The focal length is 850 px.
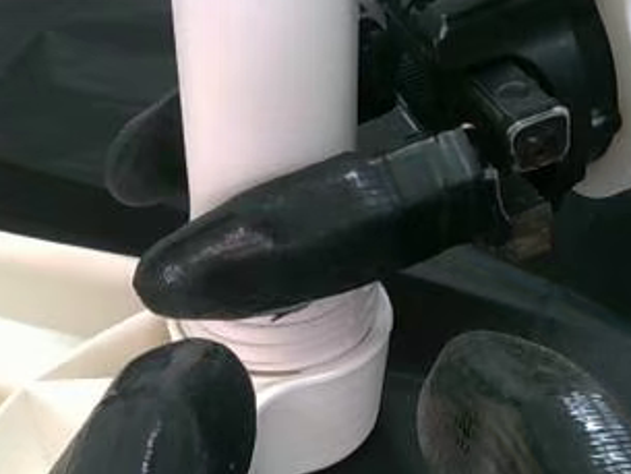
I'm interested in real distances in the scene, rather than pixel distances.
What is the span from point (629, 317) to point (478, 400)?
205 millimetres

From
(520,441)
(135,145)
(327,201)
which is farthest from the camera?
(135,145)

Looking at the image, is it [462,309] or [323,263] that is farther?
[462,309]

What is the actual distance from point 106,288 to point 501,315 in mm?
121

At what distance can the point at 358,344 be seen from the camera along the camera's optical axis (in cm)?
19.9

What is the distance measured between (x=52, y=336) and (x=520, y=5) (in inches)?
5.68

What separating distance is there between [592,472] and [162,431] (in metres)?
0.036

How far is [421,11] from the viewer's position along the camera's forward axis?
185mm

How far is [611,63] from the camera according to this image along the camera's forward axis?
0.178 metres

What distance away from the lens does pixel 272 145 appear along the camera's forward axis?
0.573ft

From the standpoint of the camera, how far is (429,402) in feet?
0.324

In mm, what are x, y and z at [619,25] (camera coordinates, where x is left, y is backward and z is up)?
(-59, -173, 40)

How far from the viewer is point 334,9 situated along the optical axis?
169 millimetres

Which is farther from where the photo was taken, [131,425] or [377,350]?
[377,350]

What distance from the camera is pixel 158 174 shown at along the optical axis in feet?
0.697

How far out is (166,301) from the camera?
0.166 metres

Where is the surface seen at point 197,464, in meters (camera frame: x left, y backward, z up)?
(0.011, -0.075, -0.021)

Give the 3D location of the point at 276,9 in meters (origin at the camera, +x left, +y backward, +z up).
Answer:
(0.008, -0.164, 0.042)

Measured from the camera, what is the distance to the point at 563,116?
0.169 meters

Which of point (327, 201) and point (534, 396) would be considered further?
point (327, 201)

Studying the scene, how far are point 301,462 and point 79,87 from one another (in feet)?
0.712

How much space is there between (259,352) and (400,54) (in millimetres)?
73

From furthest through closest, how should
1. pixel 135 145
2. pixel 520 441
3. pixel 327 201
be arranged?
pixel 135 145, pixel 327 201, pixel 520 441
